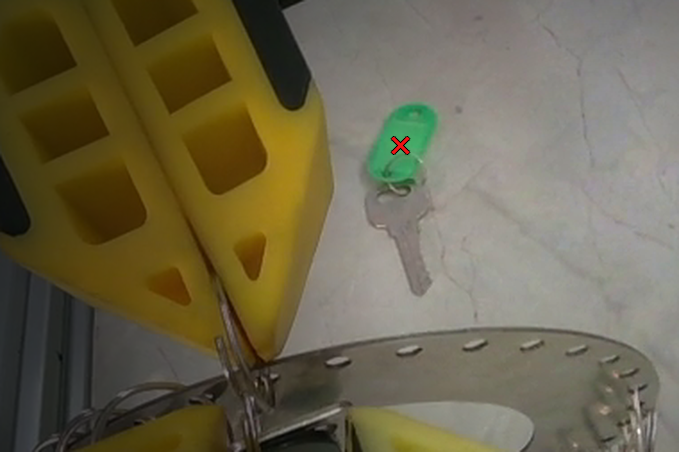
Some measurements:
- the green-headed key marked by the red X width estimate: 2 centimetres.
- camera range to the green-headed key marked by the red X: 31 centimetres.
